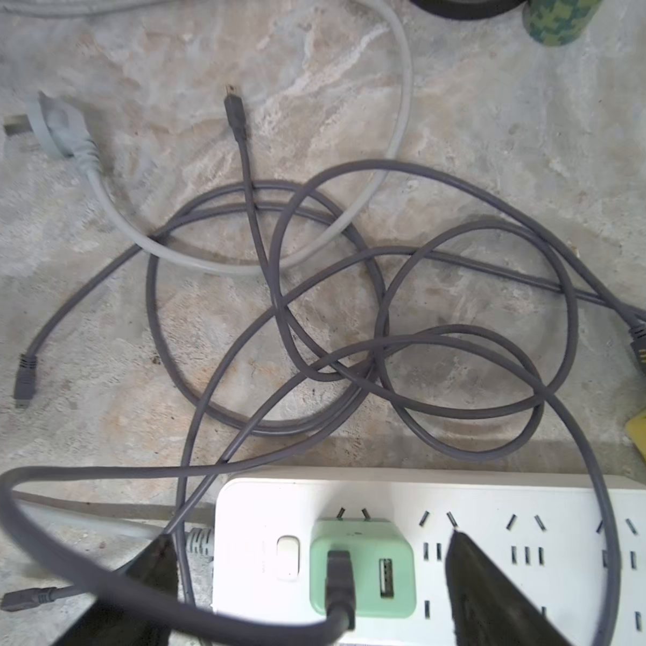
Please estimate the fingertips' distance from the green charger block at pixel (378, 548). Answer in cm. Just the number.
5.8
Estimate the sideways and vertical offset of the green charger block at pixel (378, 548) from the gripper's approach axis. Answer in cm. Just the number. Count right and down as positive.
2.7, 4.1
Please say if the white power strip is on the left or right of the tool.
right
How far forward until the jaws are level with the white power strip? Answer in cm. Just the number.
6.1
